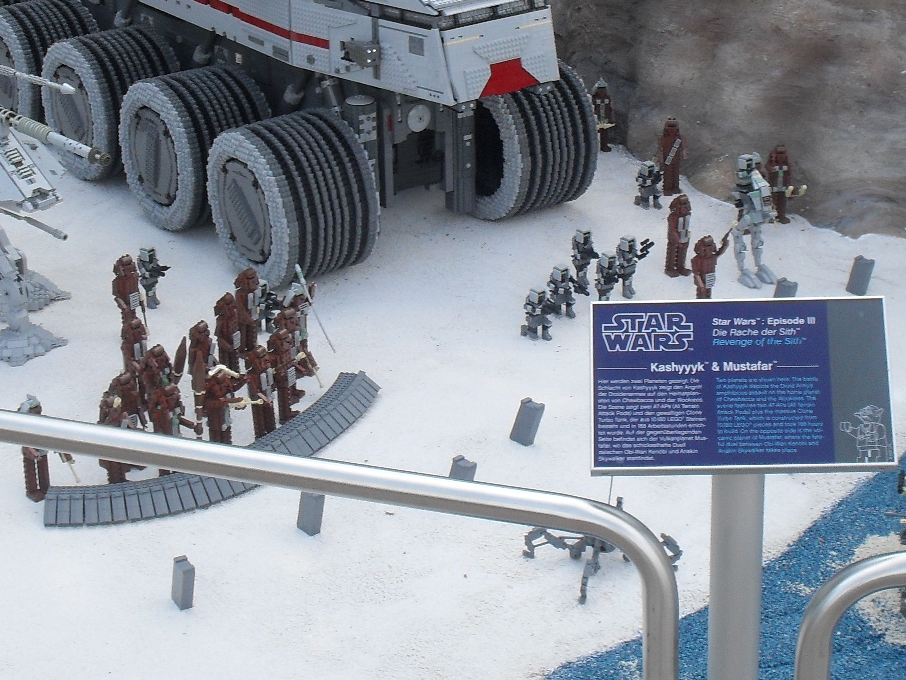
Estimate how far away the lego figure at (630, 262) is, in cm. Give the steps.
Opposite edges: (646, 238), (623, 297)
True span ≈ 10.4 cm
Apparent span = √((646 - 623)² + (297 - 238)²) = 63 px
Focal length ≈ 1840 px
Depth = focal length × true span / apparent span = 1840 × 10.4 / 63 = 303.7 cm
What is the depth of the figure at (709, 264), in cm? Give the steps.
Opposite edges: (730, 231), (706, 299)
True span ≈ 11.5 cm
Apparent span = √((730 - 706)² + (299 - 231)²) = 72 px
Depth = focal length × true span / apparent span = 1840 × 11.5 / 72 = 293.9 cm
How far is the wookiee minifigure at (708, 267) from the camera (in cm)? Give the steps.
Opposite edges: (729, 230), (705, 299)
True span ≈ 11.7 cm
Apparent span = √((729 - 705)² + (299 - 230)²) = 73 px
Depth = focal length × true span / apparent span = 1840 × 11.7 / 73 = 294.9 cm
